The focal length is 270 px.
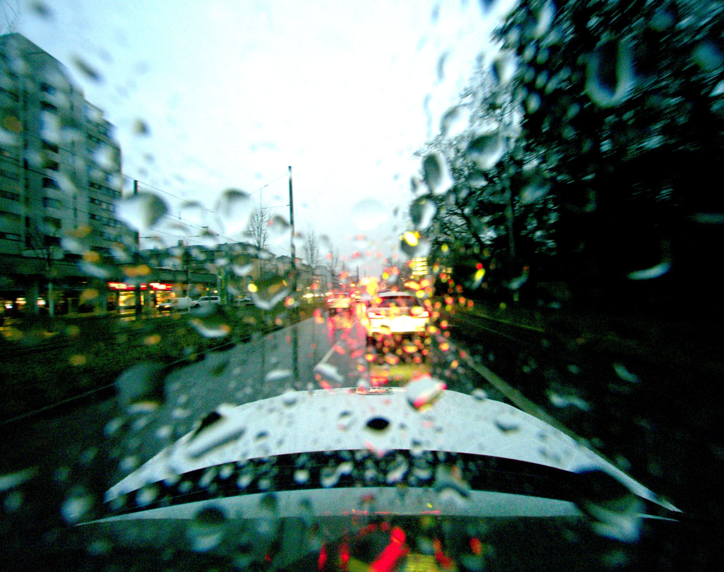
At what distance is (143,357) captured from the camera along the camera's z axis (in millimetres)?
6097

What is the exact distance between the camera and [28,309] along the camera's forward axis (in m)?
29.8

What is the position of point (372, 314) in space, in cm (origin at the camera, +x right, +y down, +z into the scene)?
(14, 79, 729)

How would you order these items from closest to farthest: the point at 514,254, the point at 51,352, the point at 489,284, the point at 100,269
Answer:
the point at 51,352 < the point at 514,254 < the point at 489,284 < the point at 100,269

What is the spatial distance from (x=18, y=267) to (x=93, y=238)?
23979mm

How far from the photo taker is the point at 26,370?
5613 millimetres

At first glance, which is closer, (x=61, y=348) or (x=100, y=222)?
(x=61, y=348)

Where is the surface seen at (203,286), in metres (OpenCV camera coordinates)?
(-34.96, 0.35, 57.83)

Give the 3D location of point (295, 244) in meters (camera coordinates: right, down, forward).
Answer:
(-4.92, -2.69, 18.52)

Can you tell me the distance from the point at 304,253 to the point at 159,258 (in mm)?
20501

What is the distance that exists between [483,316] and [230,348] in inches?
408

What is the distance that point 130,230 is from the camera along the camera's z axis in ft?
205

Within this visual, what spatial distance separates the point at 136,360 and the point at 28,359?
306 cm

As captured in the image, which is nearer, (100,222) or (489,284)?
(489,284)

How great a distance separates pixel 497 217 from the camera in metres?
13.1

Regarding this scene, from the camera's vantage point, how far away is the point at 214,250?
100ft

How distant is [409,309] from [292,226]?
1351 centimetres

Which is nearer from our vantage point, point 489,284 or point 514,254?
point 514,254

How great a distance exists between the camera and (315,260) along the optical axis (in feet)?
74.5

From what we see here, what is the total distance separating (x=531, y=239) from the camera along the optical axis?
12.2 m

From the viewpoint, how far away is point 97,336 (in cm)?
1036

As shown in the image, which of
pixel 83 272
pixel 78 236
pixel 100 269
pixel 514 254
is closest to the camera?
pixel 514 254

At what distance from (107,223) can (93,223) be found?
6037mm
